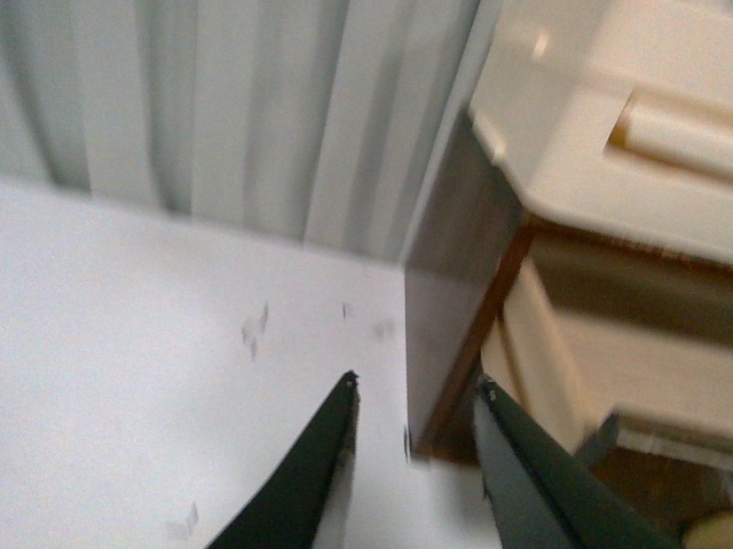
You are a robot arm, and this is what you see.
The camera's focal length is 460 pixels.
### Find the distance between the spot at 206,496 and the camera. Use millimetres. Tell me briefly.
312 mm, roughly.

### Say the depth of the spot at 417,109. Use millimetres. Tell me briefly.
495 mm.

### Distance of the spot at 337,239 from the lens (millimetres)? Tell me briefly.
Looks like 593 mm.

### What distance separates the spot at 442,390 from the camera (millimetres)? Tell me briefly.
The spot at 442,390 sits about 321 mm away.

